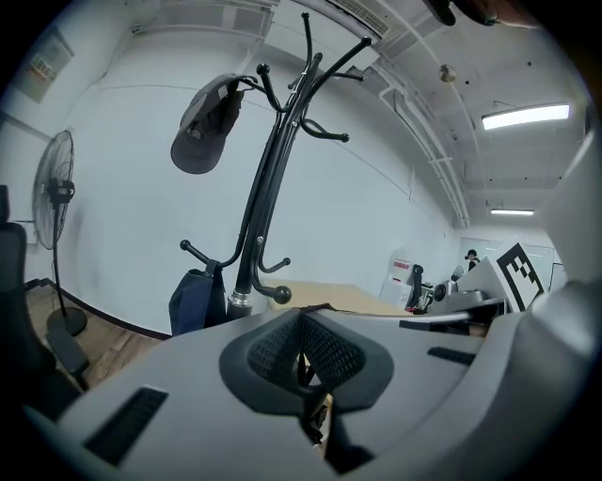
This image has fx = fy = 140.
- Tell me the distance between pixel (272,277) and pixel (423,159).
(A) 8.86 m
(B) 4.03 m
- B
- Find the depth of pixel (272,277).
(A) 0.14 m
(B) 1.31 m
(C) 0.63 m
(D) 0.30 m
- B
- Pixel (366,238): how much farther than pixel (288,188)?
(A) 0.57 m
(B) 0.90 m
- A
- Do you think pixel (207,131) or pixel (390,258) is closer to the camera?
(A) pixel (207,131)
(B) pixel (390,258)
- A
- Straight-line distance, pixel (407,222) to pixel (366,238)?
(A) 1.36 m
(B) 0.66 m
(C) 1.95 m
(D) 0.95 m
- A
